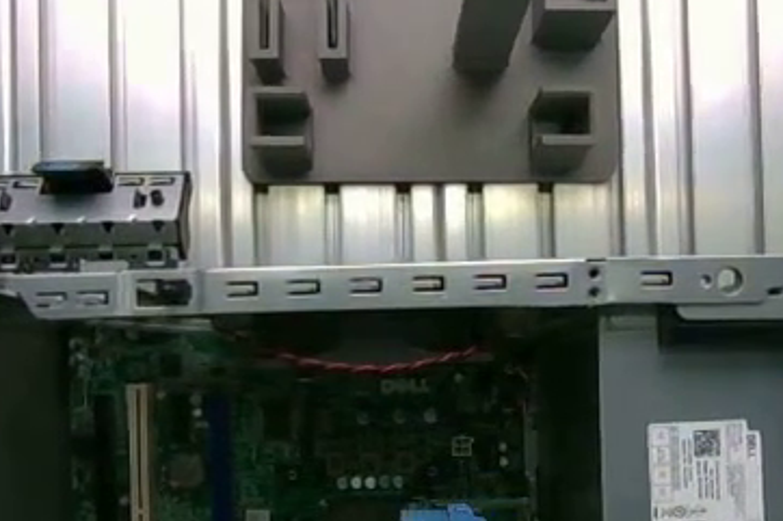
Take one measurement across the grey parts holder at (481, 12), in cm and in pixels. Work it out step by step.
Actual size ~ 19.5 cm
Edge pixels: (247, 12), (615, 12)
Size in the image = 615 - 247 = 368 px
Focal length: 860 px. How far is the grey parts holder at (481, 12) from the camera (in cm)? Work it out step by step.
Distance = focal length * actual size / size in the image = 860 * 19.5 / 368 = 45.6 cm
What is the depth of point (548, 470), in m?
0.43
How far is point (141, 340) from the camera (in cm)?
45.7
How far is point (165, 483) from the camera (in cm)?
45.4
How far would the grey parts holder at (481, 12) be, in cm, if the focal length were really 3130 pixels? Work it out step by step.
Distance = focal length * actual size / size in the image = 3130 * 19.5 / 368 = 165.9 cm
